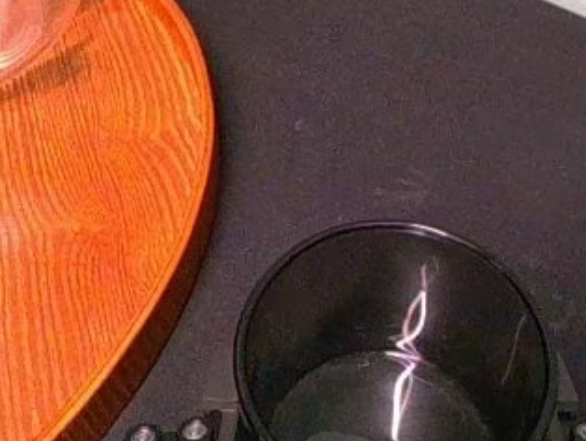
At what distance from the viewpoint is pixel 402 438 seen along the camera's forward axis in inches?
7.56

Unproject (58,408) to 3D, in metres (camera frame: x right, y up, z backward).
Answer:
(-0.062, -0.050, -0.209)

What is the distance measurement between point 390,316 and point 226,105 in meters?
0.123

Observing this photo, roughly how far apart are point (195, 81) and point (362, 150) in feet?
0.236

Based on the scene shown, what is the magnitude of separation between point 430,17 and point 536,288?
5.60 inches

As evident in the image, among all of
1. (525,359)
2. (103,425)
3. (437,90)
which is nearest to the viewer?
(525,359)

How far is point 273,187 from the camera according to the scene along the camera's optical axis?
257 millimetres

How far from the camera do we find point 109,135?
27.4 cm

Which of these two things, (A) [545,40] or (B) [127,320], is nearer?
(B) [127,320]

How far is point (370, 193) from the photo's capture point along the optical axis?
0.252 metres

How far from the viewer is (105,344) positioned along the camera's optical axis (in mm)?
220

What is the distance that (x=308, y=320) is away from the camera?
192mm

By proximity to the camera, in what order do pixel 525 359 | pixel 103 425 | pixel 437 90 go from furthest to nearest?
pixel 437 90, pixel 103 425, pixel 525 359

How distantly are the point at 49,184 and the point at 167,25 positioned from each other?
8.8cm

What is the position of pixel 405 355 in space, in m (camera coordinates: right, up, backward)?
(0.031, -0.037, -0.203)

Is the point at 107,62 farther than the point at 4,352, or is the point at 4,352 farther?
the point at 107,62

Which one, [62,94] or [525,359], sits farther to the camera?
[62,94]

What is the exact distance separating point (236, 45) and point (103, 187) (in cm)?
8.8

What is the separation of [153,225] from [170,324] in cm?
3.8

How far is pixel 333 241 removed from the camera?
18.3cm

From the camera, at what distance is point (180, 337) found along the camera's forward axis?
0.732 ft

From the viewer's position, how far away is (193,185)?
0.250 metres

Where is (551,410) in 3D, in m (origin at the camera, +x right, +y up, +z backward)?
(0.056, -0.041, -0.158)
